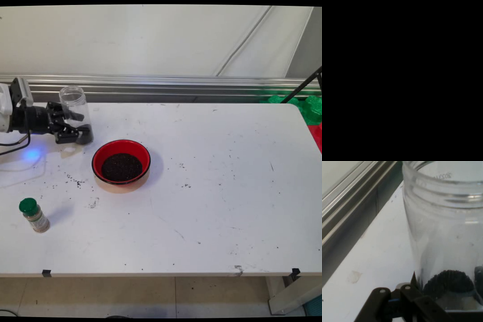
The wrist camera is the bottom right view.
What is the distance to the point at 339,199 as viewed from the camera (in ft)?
1.599

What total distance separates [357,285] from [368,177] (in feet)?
1.180

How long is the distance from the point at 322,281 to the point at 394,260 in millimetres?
276

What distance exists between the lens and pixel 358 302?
0.277 metres

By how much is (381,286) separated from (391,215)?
0.504ft

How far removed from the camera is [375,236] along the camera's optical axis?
1.177 feet

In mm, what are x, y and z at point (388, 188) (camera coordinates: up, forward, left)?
(195, 768, 51)

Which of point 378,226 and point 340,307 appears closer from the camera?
point 340,307

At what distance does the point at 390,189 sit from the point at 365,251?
502 mm

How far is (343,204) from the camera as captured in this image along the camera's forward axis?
0.500 meters

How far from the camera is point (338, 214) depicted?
0.488m

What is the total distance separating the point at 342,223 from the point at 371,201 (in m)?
0.189

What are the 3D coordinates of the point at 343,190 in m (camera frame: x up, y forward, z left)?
(0.124, 0.514, 0.144)

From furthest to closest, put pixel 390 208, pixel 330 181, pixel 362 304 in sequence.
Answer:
pixel 330 181 → pixel 390 208 → pixel 362 304

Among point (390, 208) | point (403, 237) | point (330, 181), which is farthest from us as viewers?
point (330, 181)

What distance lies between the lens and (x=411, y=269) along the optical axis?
29.4cm

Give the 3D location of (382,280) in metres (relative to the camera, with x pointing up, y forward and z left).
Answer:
(-0.055, 0.292, 0.029)

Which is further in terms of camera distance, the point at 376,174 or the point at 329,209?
the point at 376,174

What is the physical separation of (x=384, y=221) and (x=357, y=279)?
0.414 feet

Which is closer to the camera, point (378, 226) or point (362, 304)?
point (362, 304)

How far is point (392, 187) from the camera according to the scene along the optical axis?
2.610 feet

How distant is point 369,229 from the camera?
0.375 m

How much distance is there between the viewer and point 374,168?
0.583 meters
